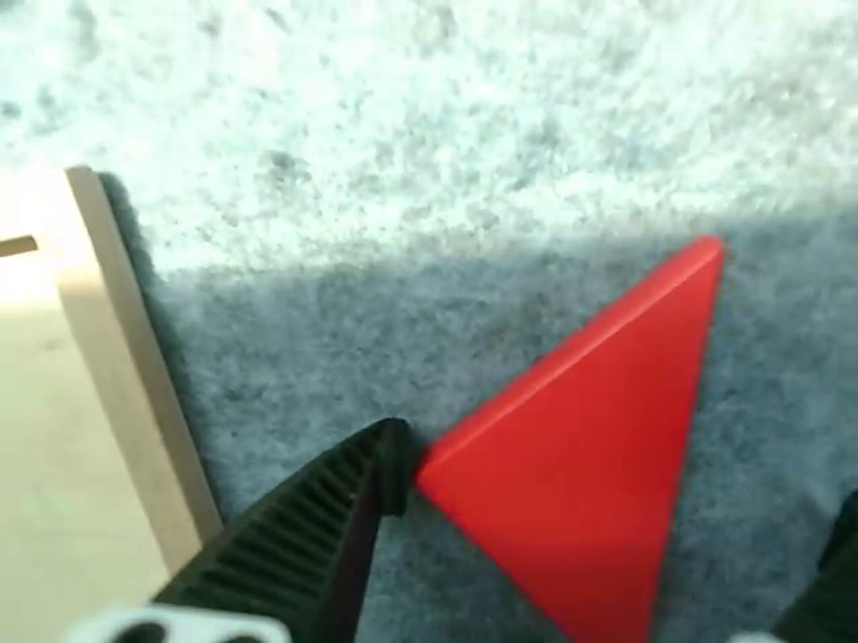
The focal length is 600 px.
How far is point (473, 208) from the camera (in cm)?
10.6
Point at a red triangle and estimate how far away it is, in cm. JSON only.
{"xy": [558, 474], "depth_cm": 11.0}
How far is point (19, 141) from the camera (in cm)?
10.8
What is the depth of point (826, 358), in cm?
10.9
